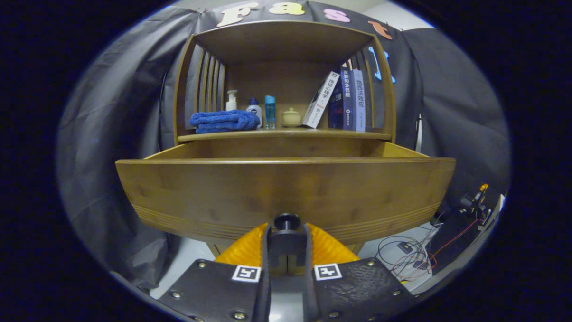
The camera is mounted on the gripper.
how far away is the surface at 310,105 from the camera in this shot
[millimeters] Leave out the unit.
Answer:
609
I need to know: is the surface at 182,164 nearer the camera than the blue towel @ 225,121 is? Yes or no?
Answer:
Yes.
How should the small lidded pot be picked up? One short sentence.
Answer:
Grip it gently around the body and keep it upright so the lid stays on.
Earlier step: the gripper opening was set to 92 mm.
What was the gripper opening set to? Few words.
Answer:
92 mm
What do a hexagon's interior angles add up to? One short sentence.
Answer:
The interior angles of a hexagon add up to 720 degrees.
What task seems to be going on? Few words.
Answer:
Opening or closing a drawer
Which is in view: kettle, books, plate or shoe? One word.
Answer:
Books
